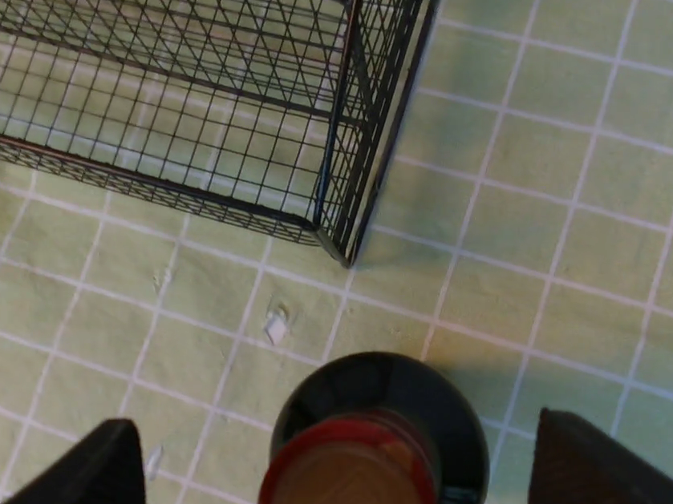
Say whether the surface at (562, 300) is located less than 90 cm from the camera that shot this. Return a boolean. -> True
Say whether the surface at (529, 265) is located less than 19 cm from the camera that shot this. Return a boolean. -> False
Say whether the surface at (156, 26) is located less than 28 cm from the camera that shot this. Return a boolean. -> False
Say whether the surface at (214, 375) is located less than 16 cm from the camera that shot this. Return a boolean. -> False
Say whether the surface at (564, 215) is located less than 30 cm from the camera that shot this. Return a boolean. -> False
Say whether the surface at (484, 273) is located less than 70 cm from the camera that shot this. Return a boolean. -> True
